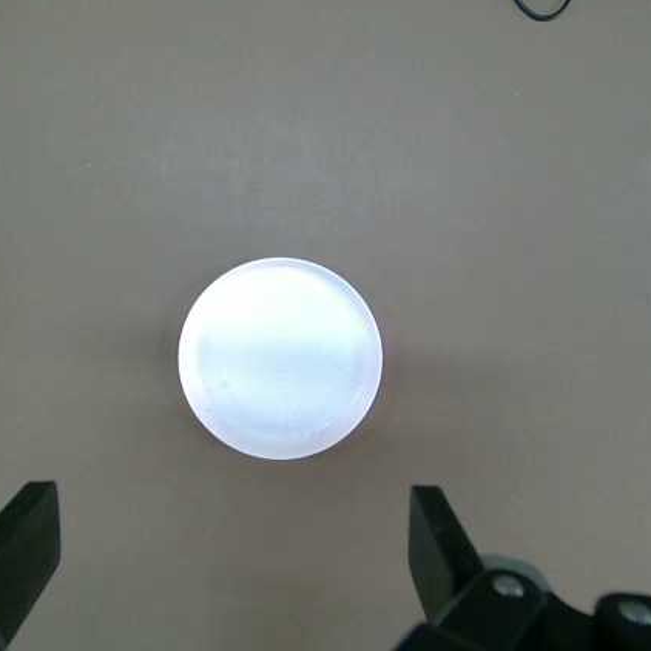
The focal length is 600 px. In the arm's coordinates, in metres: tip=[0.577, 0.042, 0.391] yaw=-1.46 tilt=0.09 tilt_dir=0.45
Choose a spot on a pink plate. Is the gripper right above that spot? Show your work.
Pink plate: pixel (281, 357)
Where the gripper would land: (277, 335)
Gap right in the image ≈ 0.004 m
Gap up in the image ≈ -0.021 m
Image right, in the arm's axes = (cos(yaw), sin(yaw)) = (cos(-1.46), sin(-1.46)) = (0.111, -0.994)
Image up, in the arm's axes = (-sin(yaw), cos(yaw)) = (0.994, 0.111)
Move = gap right × image right + gap up × image up = 0.004 × (0.111, -0.994) + (-0.021) × (0.994, 0.111) = (-0.020, -0.006) m
Goal = tip + move = (0.577, 0.042) + (-0.020, -0.006) = (0.557, 0.036) m
Length of the move = √((-0.020)² + (-0.006)²) = 0.021 m
Lined up (within 0.02 m)? 0.021 ≥ 0.02, so no
